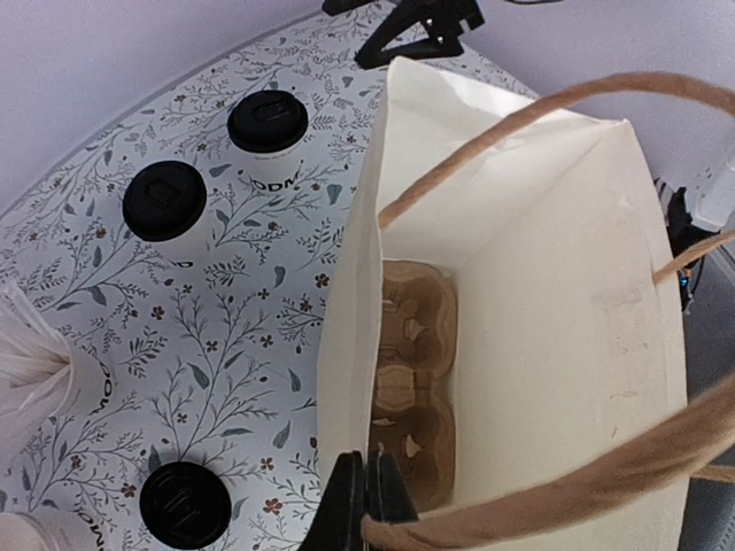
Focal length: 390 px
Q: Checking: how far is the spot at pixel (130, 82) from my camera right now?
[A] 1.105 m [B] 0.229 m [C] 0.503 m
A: C
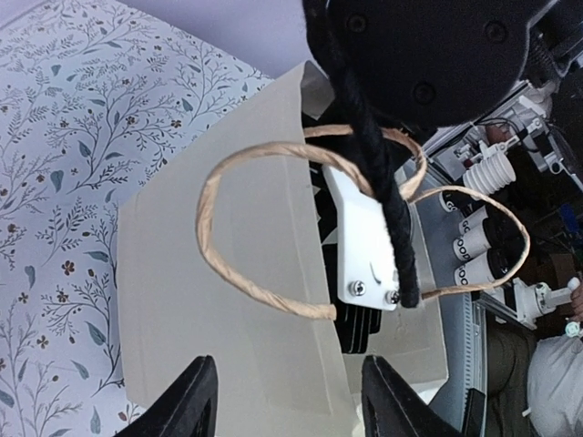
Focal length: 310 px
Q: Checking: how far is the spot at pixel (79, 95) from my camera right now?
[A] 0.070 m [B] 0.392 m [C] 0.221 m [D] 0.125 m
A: B
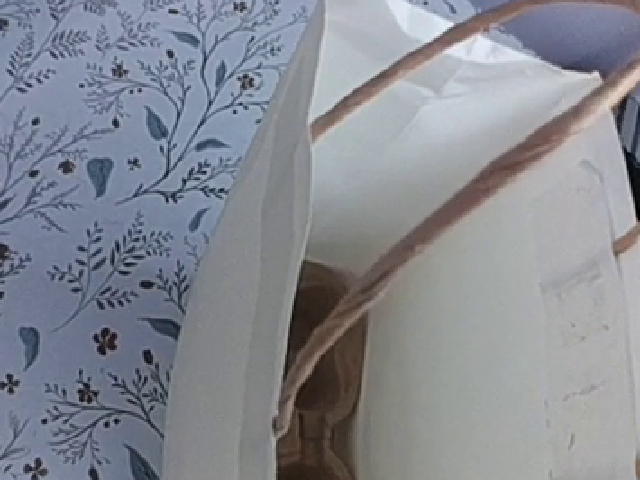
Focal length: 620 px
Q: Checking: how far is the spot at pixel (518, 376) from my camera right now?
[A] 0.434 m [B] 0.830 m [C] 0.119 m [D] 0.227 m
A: D
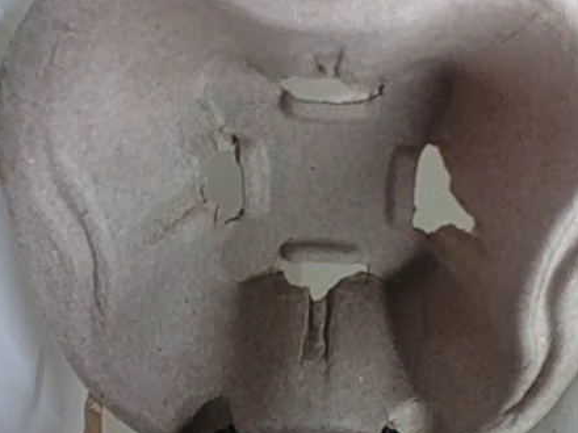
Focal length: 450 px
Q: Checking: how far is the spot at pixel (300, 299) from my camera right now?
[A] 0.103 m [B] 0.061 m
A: A
